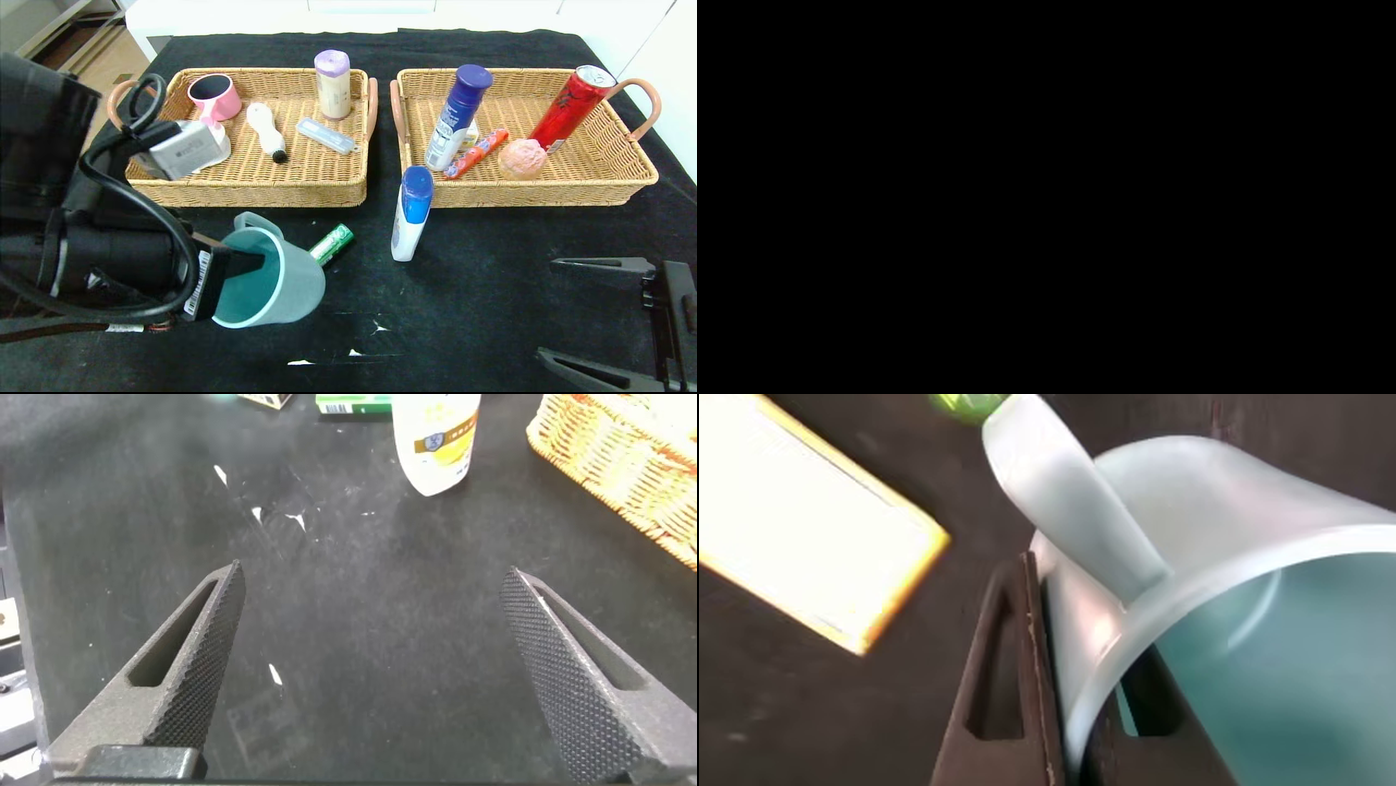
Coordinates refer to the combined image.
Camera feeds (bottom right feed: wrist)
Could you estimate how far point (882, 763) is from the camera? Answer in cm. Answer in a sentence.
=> The camera sees point (882, 763) at a depth of 23.3 cm.
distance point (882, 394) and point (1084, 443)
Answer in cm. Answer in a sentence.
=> The segment joining point (882, 394) and point (1084, 443) has a length of 8.7 cm.
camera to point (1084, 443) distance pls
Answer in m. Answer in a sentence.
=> The estimated depth of point (1084, 443) from the camera is 0.236 m.
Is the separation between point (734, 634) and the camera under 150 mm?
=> no
